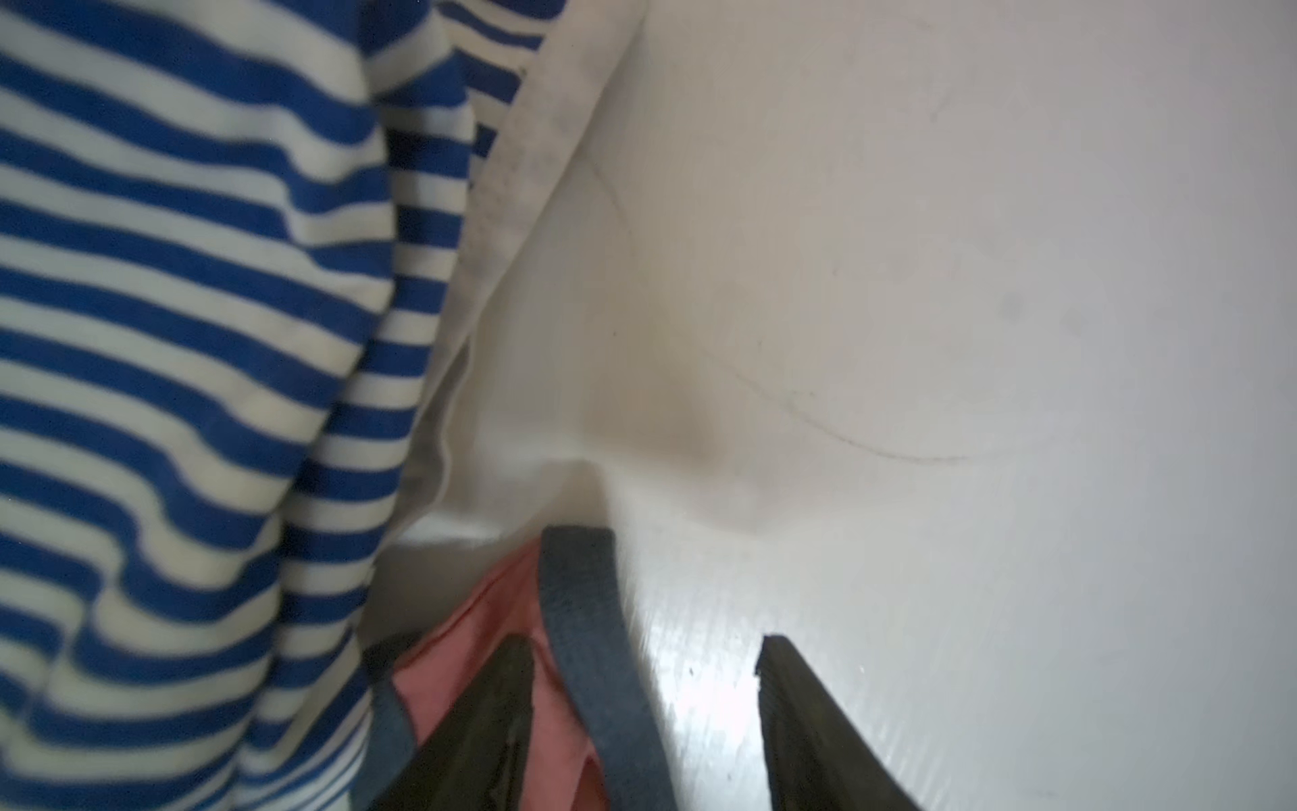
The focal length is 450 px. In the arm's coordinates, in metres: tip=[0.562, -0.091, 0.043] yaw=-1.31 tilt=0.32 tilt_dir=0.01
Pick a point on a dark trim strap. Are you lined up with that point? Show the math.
Dark trim strap: at (590, 632)
Going straight down, the gripper lands at: (634, 591)
Error right in the picture ≈ -0.011 m
Error up in the picture ≈ 0.000 m
Picture right, in the arm's axes = (cos(yaw), sin(yaw)) = (cos(-1.31), sin(-1.31)) = (0.258, -0.966)
Picture up, in the arm's axes = (-sin(yaw), cos(yaw)) = (0.966, 0.258)
Move = error right × picture right + error up × picture up = -0.011 × (0.258, -0.966) + 0.000 × (0.966, 0.258) = (-0.003, 0.011) m
Goal = tip + move = (0.562, -0.091) + (-0.003, 0.011) = (0.559, -0.080) m
Length of the move = √((-0.003)² + 0.011²) = 0.011 m
Lined up (within 0.02 m)? 0.011 < 0.02, so yes
